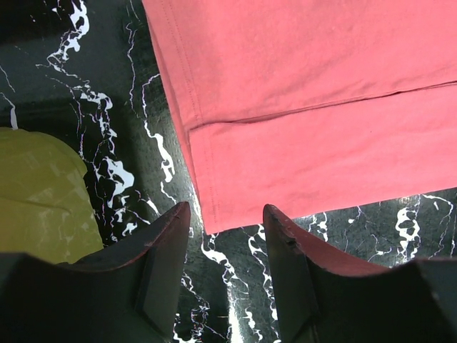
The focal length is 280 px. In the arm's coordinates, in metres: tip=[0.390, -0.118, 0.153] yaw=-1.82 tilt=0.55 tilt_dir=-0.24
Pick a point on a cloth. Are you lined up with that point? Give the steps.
Cloth: at (311, 106)
Going straight down, the gripper lands at: (228, 151)
Gap right in the image ~ 0.078 m
Gap up in the image ~ 0.045 m
Image right, in the arm's axes = (cos(yaw), sin(yaw)) = (cos(-1.82), sin(-1.82)) = (-0.247, -0.969)
Image up, in the arm's axes = (-sin(yaw), cos(yaw)) = (0.969, -0.247)
Move = gap right * image right + gap up * image up = 0.078 * (-0.247, -0.969) + 0.045 * (0.969, -0.247) = (0.024, -0.087) m
New position = tip + move = (0.390, -0.118) + (0.024, -0.087) = (0.414, -0.205) m
Length of the move = sqrt(0.024**2 + (-0.087)**2) = 0.090 m
Lined up (within 0.02 m)? 0.090 >= 0.02, so no
